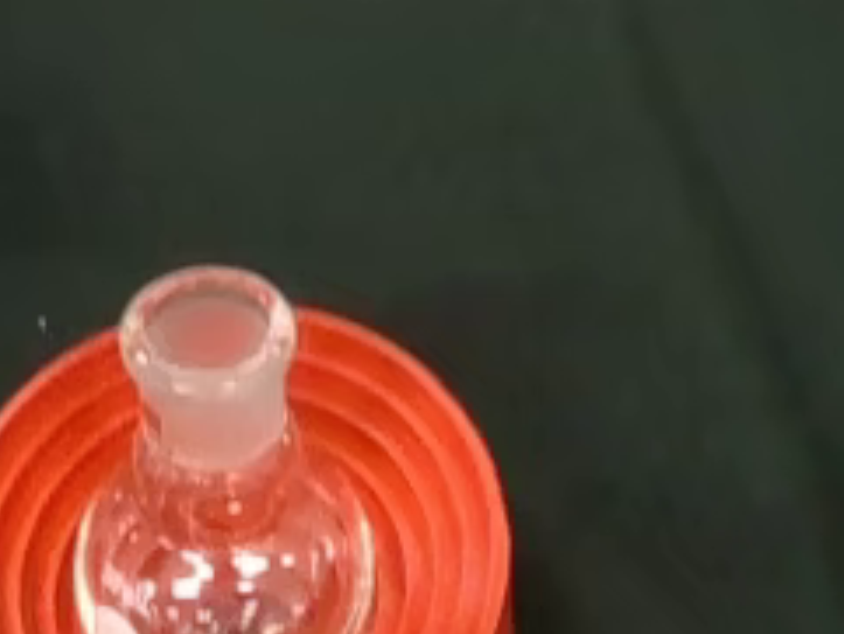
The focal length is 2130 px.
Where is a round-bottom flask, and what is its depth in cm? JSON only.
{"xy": [229, 527], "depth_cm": 33.9}
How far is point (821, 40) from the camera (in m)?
0.468
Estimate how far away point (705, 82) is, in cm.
46.4
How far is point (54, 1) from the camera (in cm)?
49.9
